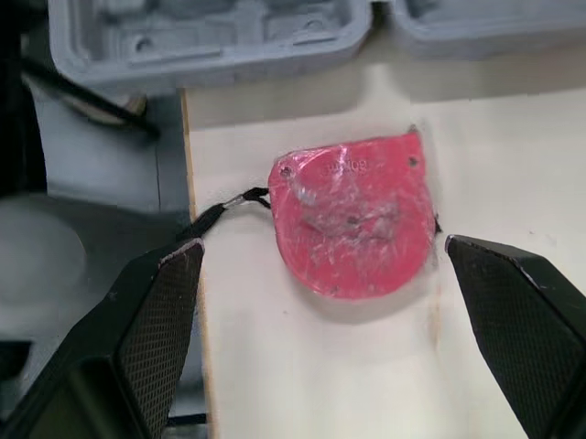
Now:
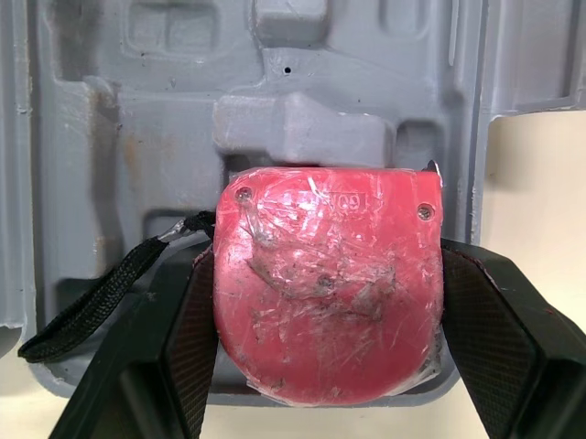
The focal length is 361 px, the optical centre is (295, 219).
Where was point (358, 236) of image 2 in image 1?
moved
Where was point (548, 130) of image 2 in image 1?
out of view
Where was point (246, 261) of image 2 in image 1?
moved
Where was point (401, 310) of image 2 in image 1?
moved
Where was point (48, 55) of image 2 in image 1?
out of view
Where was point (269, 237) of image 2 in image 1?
moved
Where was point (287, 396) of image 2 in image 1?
moved
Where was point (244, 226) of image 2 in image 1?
moved
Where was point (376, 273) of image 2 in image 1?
moved
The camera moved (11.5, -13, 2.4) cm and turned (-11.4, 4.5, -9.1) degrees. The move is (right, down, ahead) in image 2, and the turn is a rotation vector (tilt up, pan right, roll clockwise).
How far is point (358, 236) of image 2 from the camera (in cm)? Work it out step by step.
In image 1: it moved, so can't triangulate
Estimated depth ≈ 8.2 cm
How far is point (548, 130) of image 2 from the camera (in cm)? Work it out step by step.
In image 1: out of view, so can't triangulate
Estimated depth ≈ 11.2 cm
